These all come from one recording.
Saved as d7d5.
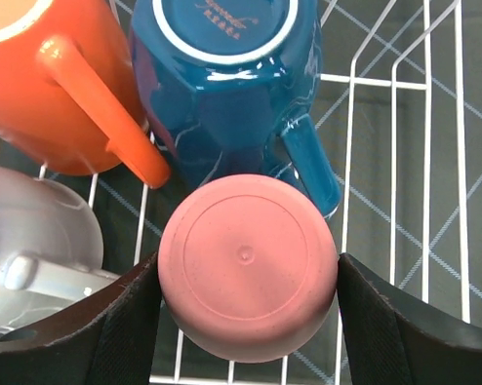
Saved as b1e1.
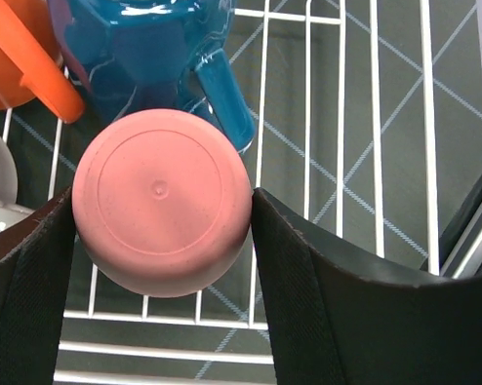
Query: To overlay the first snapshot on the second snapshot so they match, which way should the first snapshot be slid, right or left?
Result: Left.
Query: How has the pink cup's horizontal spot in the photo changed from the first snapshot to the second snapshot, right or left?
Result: Left.
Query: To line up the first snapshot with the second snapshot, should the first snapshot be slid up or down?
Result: Up.
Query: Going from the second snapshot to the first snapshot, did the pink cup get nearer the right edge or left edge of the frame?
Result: Right edge.
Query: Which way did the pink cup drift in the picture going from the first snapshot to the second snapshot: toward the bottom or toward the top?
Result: Toward the top.
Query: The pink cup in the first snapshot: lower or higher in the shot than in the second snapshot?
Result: Lower.
